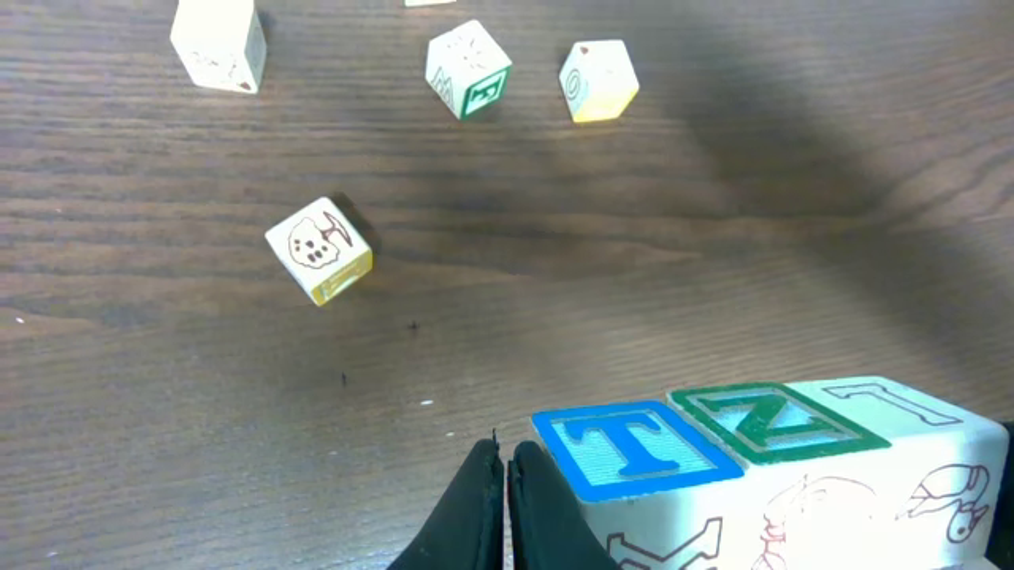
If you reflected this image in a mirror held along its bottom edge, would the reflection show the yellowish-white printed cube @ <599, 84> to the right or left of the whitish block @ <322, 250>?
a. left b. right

b

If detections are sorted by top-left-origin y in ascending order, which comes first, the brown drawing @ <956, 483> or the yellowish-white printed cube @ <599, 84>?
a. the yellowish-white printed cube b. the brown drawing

a

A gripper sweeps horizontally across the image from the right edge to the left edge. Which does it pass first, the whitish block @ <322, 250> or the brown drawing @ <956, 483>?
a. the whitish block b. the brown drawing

b

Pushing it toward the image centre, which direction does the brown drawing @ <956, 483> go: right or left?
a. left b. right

a

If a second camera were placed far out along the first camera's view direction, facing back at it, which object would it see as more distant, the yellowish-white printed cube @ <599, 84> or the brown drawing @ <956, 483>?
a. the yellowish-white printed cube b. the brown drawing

b

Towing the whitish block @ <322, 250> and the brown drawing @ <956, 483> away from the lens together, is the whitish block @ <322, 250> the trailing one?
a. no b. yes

a

